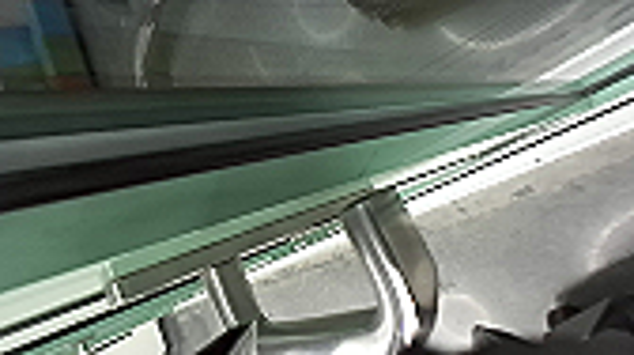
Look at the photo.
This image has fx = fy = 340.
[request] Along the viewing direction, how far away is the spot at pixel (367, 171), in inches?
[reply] 7.6 inches.
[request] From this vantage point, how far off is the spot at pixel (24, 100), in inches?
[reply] 3.8 inches.
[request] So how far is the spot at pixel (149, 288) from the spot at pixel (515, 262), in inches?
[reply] 45.7 inches.
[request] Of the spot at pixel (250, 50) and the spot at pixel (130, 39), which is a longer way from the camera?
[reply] The spot at pixel (250, 50).
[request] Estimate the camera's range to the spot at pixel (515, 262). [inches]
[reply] 42.0 inches.
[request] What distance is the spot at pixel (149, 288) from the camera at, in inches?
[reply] 6.6 inches.
